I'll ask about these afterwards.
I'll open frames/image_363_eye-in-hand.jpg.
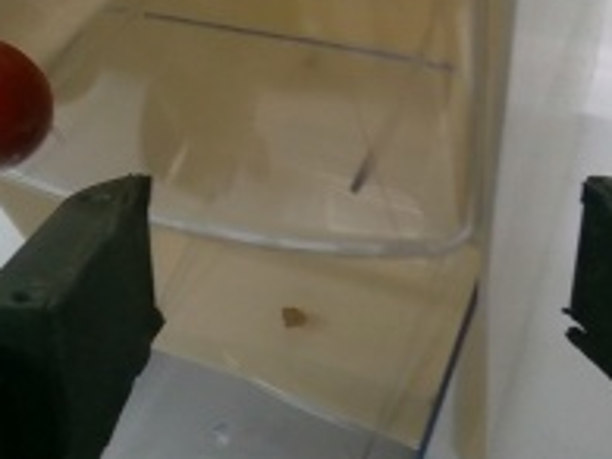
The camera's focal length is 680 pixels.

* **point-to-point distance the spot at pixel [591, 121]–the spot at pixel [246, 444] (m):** 0.171
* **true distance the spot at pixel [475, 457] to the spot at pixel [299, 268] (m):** 0.083
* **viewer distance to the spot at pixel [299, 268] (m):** 0.236
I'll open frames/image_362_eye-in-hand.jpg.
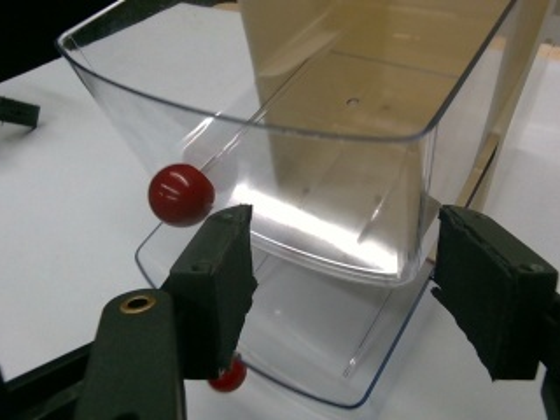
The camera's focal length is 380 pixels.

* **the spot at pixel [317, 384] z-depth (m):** 0.188
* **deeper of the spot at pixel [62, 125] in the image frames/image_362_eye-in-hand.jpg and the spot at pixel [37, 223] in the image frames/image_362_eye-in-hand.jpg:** spot at pixel [62, 125] in the image frames/image_362_eye-in-hand.jpg
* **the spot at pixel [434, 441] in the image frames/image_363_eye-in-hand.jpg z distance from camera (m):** 0.193
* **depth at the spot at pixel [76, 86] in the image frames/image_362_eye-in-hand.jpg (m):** 0.511
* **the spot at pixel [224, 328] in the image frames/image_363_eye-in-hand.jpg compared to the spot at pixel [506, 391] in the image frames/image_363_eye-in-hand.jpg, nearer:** spot at pixel [506, 391] in the image frames/image_363_eye-in-hand.jpg
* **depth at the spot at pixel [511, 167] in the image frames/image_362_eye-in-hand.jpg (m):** 0.273
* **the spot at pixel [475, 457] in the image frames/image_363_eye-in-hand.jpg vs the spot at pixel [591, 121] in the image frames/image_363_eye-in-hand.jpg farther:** spot at pixel [591, 121] in the image frames/image_363_eye-in-hand.jpg
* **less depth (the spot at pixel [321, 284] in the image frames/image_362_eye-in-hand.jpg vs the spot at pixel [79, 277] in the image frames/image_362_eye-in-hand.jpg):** spot at pixel [321, 284] in the image frames/image_362_eye-in-hand.jpg
